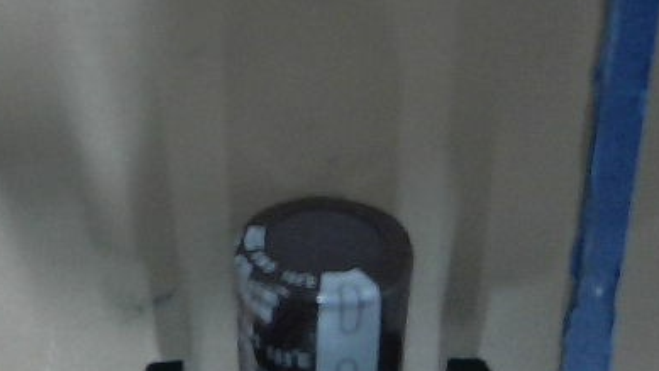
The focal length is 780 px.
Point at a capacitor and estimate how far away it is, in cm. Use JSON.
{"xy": [324, 265], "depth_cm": 12.2}
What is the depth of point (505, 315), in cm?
15.0
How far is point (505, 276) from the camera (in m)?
0.146
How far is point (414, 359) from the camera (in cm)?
15.6
